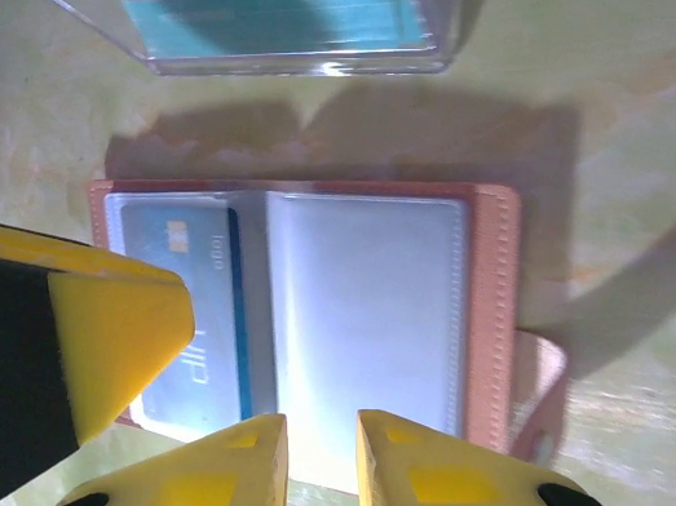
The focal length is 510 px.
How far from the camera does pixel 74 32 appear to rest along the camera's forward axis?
18.7cm

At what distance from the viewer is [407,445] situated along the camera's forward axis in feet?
0.25

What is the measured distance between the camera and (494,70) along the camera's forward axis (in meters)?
0.13

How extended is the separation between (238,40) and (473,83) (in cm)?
7.0

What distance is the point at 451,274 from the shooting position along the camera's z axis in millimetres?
137

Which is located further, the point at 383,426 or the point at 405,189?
the point at 405,189

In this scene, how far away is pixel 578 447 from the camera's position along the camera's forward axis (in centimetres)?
14.3

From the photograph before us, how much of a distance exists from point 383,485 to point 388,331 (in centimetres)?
8.1

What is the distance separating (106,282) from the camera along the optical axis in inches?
4.05

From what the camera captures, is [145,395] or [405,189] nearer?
[405,189]

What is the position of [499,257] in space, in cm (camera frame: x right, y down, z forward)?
(4.4, 0.1, 13.8)

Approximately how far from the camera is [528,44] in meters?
0.13

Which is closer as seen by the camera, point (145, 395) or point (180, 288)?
point (180, 288)

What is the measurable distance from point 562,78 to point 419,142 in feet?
0.13

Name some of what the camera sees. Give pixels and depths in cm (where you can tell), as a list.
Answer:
- blue card [215,324]: 17.1 cm
- clear sleeve [371,303]

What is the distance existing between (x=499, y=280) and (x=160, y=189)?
123 mm

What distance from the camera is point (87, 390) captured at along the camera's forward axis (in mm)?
98

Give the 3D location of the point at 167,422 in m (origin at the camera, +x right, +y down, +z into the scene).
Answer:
(-0.066, 0.066, 0.193)
